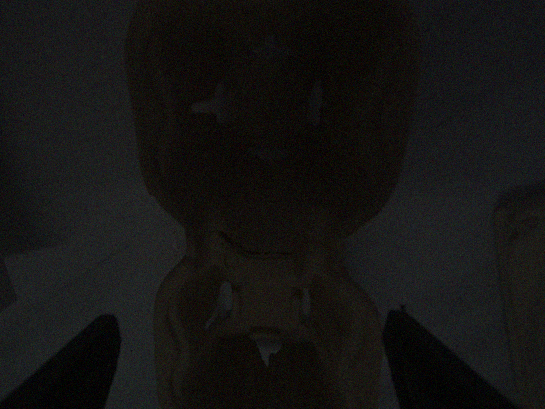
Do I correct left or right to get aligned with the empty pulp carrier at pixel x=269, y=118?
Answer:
From what I can see, right.
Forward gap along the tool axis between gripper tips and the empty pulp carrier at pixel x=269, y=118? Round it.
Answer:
That'd be 0.08m.
